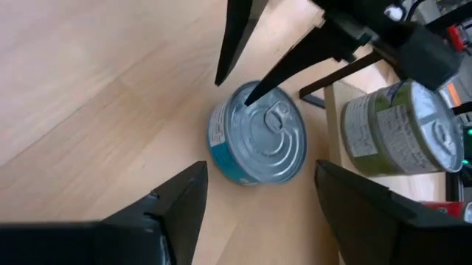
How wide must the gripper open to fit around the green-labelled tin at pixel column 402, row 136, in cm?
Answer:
7.7 cm or so.
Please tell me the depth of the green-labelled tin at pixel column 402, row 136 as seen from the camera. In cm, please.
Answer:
It's 18.9 cm away.
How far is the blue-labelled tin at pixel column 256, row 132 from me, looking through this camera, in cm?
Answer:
18.6 cm from the camera.
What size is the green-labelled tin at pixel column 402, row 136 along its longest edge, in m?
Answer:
0.110 m end to end.
